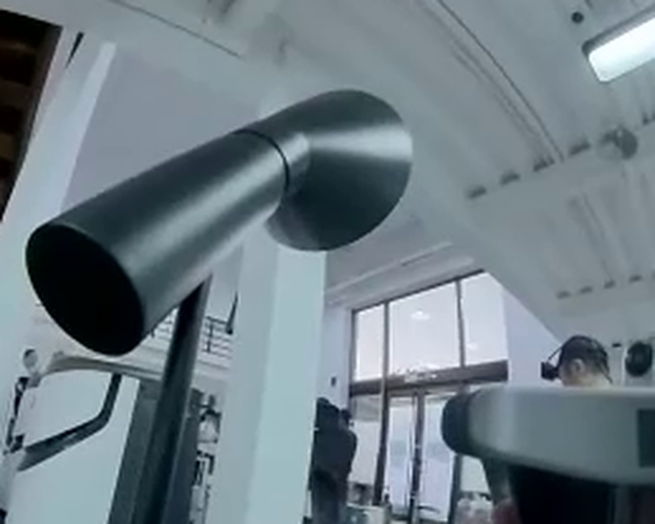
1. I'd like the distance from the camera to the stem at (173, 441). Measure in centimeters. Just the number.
10.9
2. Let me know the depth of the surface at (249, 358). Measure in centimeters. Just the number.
120.2
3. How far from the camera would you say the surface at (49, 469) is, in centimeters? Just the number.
89.7
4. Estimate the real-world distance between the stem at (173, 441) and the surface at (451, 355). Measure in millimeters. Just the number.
7688
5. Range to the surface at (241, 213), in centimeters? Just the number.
15.2
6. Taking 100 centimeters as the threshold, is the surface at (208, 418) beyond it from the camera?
Yes.
